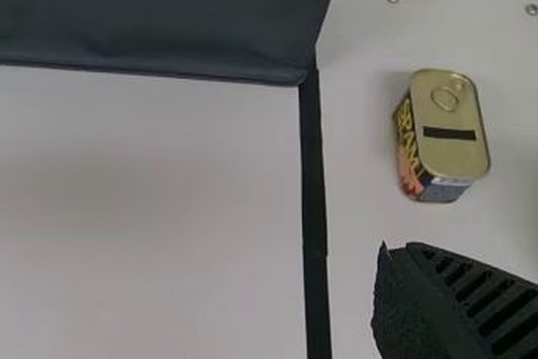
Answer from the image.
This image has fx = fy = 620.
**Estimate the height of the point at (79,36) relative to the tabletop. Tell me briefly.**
Measured up from the tabletop, the point at (79,36) is at 0.036 m.

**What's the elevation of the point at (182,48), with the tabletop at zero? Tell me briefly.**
Measured up from the tabletop, the point at (182,48) is at 0.032 m.

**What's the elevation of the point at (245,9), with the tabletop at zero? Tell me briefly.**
Relative to the tabletop, the height of the point at (245,9) is 0.081 m.

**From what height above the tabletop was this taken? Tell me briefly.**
The camera is 0.433 m above the tabletop.

